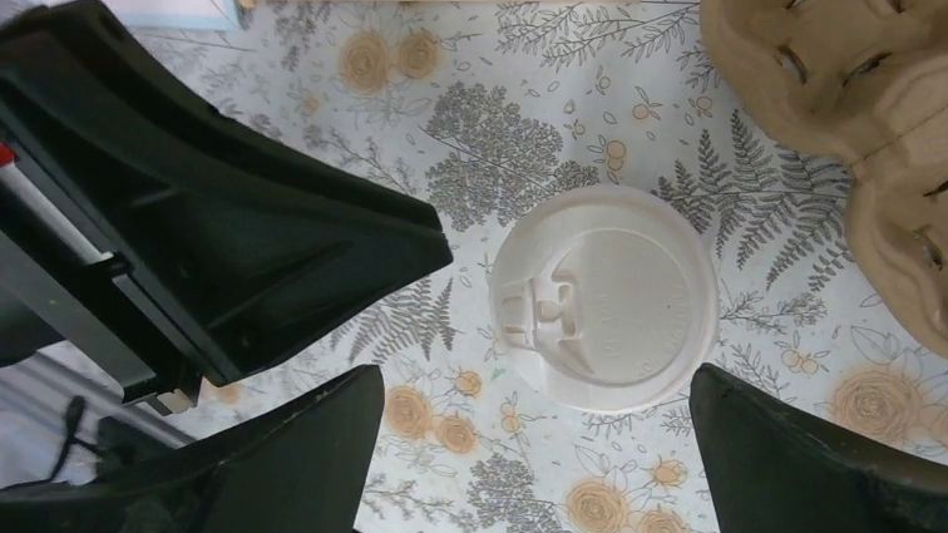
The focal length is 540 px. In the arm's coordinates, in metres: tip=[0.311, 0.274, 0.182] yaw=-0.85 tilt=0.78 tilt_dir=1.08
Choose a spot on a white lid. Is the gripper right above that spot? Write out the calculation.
White lid: pixel (603, 280)
Where the gripper would land: (589, 329)
Offset right in the image ≈ 0.006 m
Offset up in the image ≈ 0.019 m
Image right, in the arm's axes = (cos(yaw), sin(yaw)) = (cos(-0.85), sin(-0.85)) = (0.660, -0.751)
Image up, in the arm's axes = (-sin(yaw), cos(yaw)) = (0.751, 0.660)
Move = offset right × image right + offset up × image up = 0.006 × (0.660, -0.751) + 0.019 × (0.751, 0.660) = (0.018, 0.008) m
New position = tip + move = (0.311, 0.274) + (0.018, 0.008) = (0.329, 0.282) m
Length of the move = √(0.018² + 0.008²) = 0.01970 m
Lined up (within 0.02 m)? 0.01970 < 0.02, so yes
